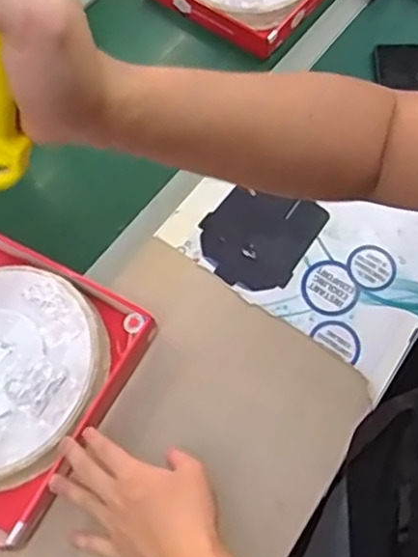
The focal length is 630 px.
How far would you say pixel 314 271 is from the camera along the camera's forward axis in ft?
2.339

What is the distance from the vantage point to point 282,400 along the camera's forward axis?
662 millimetres

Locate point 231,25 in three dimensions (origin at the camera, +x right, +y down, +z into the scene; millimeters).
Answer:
(30, -348, 822)

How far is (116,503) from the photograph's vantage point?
0.550 metres

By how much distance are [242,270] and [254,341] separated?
0.084m

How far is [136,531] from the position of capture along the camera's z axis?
0.527 metres

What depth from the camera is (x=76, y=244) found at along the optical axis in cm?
77.6

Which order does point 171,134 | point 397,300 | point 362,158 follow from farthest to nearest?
point 397,300 → point 362,158 → point 171,134

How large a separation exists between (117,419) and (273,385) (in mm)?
160

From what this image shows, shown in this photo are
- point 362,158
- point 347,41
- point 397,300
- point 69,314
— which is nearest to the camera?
point 362,158

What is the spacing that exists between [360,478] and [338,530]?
0.176 ft

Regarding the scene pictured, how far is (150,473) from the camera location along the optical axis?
556 millimetres

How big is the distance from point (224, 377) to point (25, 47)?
488 mm

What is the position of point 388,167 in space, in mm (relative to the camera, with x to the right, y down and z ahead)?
(118, -72, 396)

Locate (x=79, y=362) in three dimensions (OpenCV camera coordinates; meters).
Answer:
(-0.124, 0.078, 0.636)

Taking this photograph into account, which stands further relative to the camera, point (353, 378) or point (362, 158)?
point (353, 378)

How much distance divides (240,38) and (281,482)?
0.562 m

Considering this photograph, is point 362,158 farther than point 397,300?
No

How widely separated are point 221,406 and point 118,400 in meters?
0.105

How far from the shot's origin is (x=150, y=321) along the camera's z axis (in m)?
0.661

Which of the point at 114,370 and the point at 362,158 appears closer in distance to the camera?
the point at 362,158

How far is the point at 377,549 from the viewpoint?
56.2cm

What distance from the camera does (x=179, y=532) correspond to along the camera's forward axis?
50.6 centimetres
